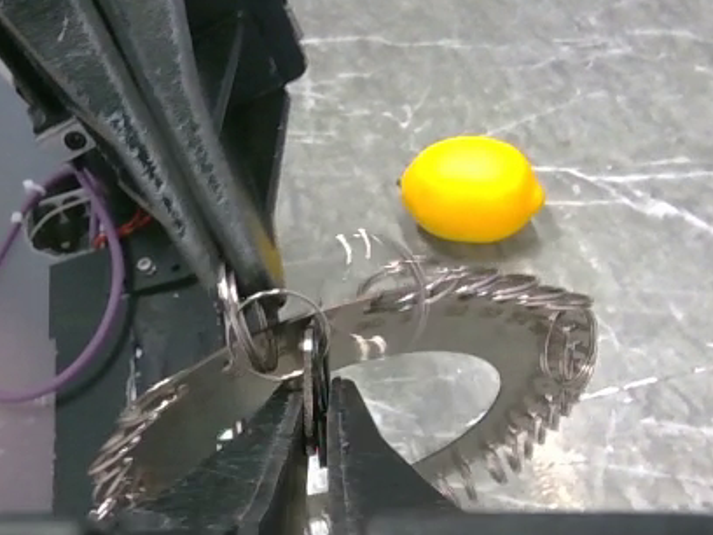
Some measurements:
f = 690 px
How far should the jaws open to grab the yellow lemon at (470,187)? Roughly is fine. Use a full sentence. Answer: The true width of the yellow lemon at (470,187) is 0.08 m.
